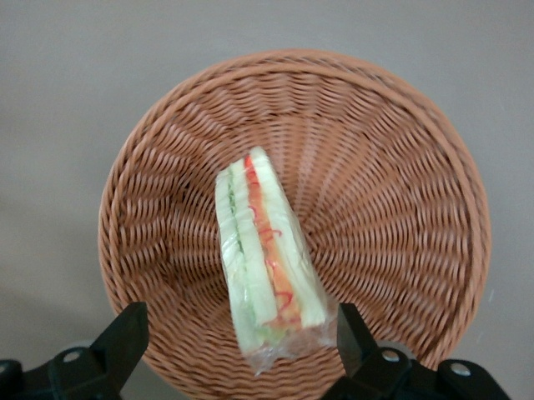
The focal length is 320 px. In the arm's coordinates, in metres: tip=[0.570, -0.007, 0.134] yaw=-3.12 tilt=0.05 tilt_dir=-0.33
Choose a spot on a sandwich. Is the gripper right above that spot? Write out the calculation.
Sandwich: pixel (267, 266)
Going straight down, the gripper lands at: (250, 284)
Offset right in the image: about 0.010 m
Offset up in the image: about 0.009 m
Image right, in the arm's axes = (cos(yaw), sin(yaw)) = (cos(-3.12), sin(-3.12)) = (-1.000, -0.022)
Image up, in the arm's axes = (-sin(yaw), cos(yaw)) = (0.022, -1.000)
Move = offset right * image right + offset up * image up = 0.010 * (-1.000, -0.022) + 0.009 * (0.022, -1.000) = (-0.010, -0.009) m
Target = tip + move = (0.570, -0.007) + (-0.010, -0.009) = (0.560, -0.016) m
Length of the move = sqrt((-0.010)^2 + (-0.009)^2) = 0.013 m
Lined up (within 0.02 m)? 0.013 < 0.02, so yes
